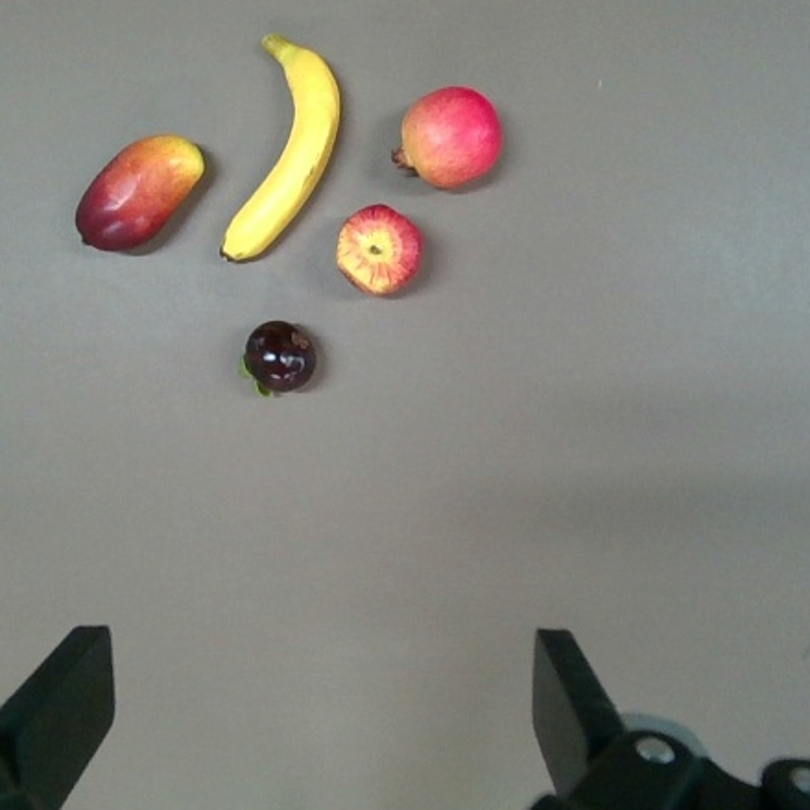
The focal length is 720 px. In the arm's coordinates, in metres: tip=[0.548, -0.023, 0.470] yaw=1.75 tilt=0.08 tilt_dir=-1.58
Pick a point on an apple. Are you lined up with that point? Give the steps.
Apple: at (379, 250)
Going straight down, the gripper lands at: (397, 425)
Error right in the picture ≈ -0.010 m
Error up in the picture ≈ 0.147 m
Picture right, in the arm's axes = (cos(yaw), sin(yaw)) = (cos(1.75), sin(1.75)) = (-0.178, 0.984)
Picture up, in the arm's axes = (-sin(yaw), cos(yaw)) = (-0.984, -0.178)
Move = error right × picture right + error up × picture up = -0.010 × (-0.178, 0.984) + 0.147 × (-0.984, -0.178) = (-0.143, -0.036) m
Target = tip + move = (0.548, -0.023) + (-0.143, -0.036) = (0.405, -0.059) m
Length of the move = √((-0.143)² + (-0.036)²) = 0.147 m
Lined up (within 0.02 m)? 0.147 ≥ 0.02, so no
